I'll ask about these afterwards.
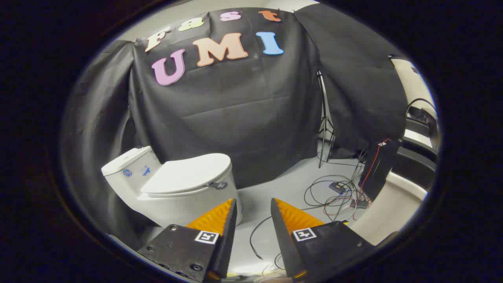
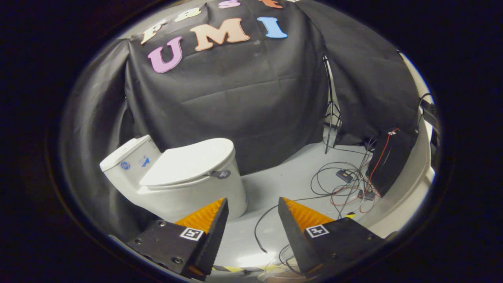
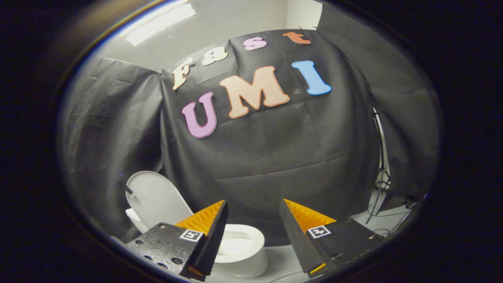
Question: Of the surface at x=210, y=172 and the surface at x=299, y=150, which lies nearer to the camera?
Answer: surface at x=299, y=150

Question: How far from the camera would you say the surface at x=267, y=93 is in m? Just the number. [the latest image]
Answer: 0.657

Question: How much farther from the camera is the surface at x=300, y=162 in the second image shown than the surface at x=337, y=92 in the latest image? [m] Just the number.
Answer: 0.261

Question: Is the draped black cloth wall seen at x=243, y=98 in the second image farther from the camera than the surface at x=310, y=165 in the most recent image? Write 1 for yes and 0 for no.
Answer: 1

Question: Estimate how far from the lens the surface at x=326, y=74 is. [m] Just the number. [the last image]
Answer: 0.554

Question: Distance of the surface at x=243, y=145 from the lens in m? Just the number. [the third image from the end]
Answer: 0.857

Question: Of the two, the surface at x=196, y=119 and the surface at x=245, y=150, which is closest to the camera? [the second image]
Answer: surface at x=196, y=119

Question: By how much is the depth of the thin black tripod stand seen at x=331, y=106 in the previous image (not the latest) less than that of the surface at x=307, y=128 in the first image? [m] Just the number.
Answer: 0.179

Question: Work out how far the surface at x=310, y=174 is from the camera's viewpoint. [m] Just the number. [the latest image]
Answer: 0.590

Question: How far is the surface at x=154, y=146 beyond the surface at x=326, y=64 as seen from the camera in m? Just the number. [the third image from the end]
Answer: 0.193

